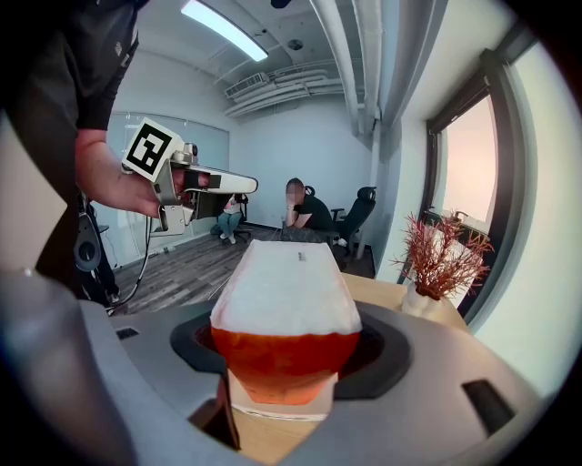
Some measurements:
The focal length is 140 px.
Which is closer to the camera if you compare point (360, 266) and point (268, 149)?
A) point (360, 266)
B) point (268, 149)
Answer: A) point (360, 266)
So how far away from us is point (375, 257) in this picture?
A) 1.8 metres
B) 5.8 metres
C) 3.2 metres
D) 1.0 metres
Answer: A) 1.8 metres
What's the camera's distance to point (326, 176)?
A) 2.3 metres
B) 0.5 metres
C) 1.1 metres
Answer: A) 2.3 metres
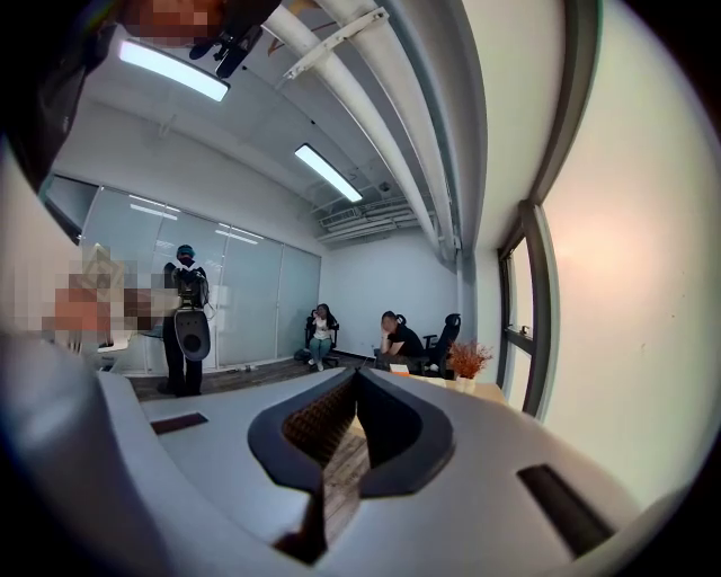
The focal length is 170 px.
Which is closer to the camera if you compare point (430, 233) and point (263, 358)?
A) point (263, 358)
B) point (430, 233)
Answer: B) point (430, 233)
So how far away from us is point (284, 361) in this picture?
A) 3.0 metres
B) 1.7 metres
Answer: A) 3.0 metres
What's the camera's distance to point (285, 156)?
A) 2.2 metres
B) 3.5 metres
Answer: A) 2.2 metres
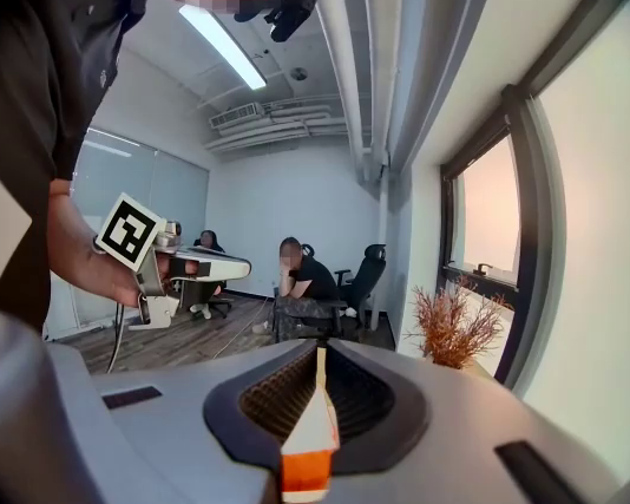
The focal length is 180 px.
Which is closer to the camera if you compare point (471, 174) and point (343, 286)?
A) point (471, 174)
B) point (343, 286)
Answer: A) point (471, 174)
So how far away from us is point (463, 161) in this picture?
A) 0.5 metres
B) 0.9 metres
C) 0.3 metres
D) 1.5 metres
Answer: B) 0.9 metres
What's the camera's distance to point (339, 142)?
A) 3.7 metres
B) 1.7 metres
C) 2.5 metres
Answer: C) 2.5 metres
